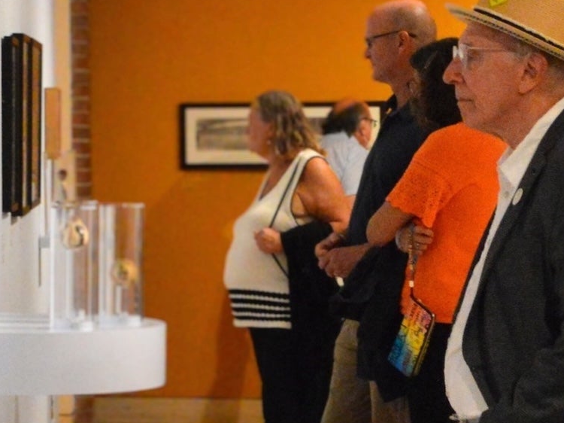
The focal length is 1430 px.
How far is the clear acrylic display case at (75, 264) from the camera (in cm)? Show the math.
Edge pixels: (75, 203), (75, 328)
Physical size ≈ 32.6 cm
Apparent size = 328 - 203 = 125 px
Depth = focal length * physical size / apparent size = 1430 * 32.6 / 125 = 372.9 cm
